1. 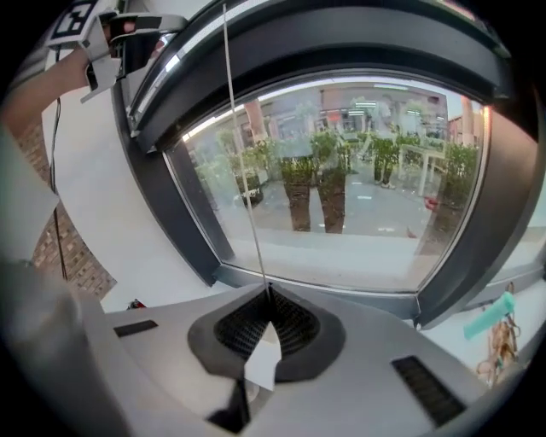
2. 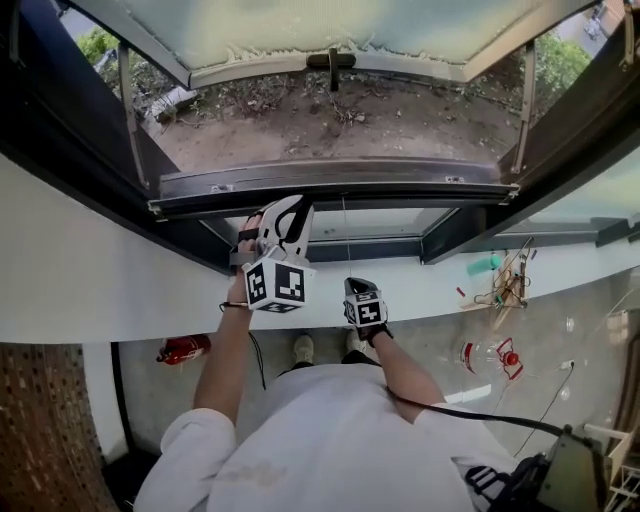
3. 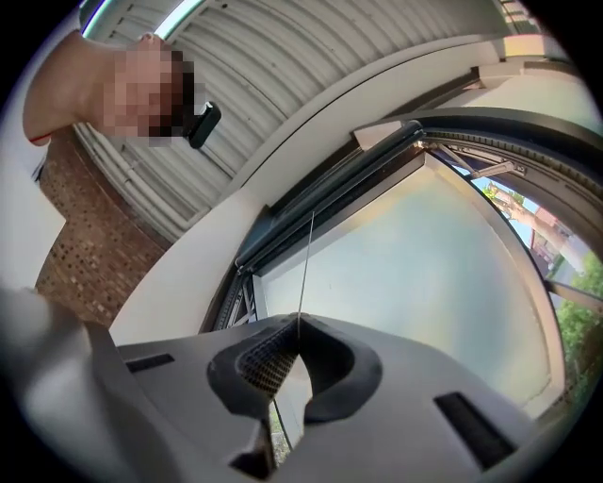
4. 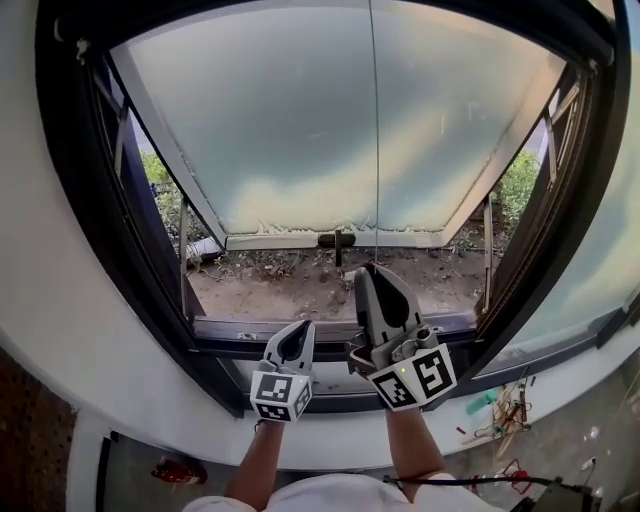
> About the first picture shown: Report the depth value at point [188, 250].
Its depth is about 49.0cm.
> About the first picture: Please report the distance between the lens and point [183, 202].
Around 44.6cm.
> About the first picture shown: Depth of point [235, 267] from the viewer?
The depth is 61.7cm.
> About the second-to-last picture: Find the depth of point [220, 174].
About 128.3cm.
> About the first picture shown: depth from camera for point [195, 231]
Somewhere near 51.5cm.
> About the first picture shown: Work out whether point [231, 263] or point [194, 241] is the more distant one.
My answer is point [231, 263].
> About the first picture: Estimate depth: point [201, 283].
59.7cm, roughly.
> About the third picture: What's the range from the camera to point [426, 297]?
Roughly 25.5cm from the viewpoint.
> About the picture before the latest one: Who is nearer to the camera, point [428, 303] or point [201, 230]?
It's point [428, 303].
